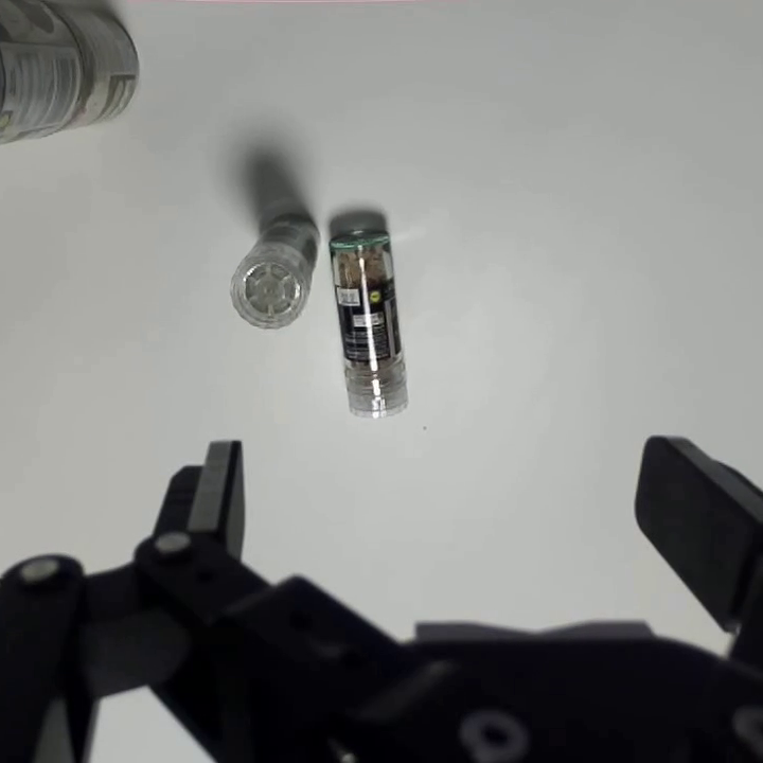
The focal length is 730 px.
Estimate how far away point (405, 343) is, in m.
0.558
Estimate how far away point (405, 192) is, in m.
0.514
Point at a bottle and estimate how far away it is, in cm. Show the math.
Location: (360, 247)
Endpoints: (358, 230), (382, 416)
Span in pixels = √((382 - 358)² + (416 - 230)²) = 188 px
Physical span ≈ 13.7 cm
Depth = focal length × physical span / span in pixels = 730 × 13.7 / 188 = 53.2 cm
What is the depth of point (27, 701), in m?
0.083
